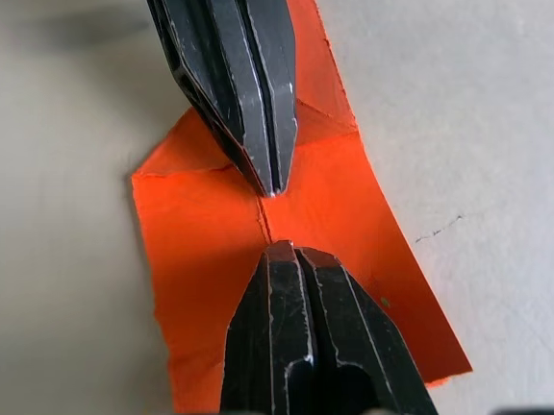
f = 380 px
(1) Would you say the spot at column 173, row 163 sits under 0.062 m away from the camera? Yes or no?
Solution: No.
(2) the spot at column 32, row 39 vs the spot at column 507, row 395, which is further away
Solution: I think the spot at column 32, row 39.
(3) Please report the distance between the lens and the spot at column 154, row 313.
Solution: The depth is 0.098 m.
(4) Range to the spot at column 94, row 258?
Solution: 0.103 m or so.
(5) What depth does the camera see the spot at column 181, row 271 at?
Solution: Depth: 0.101 m.
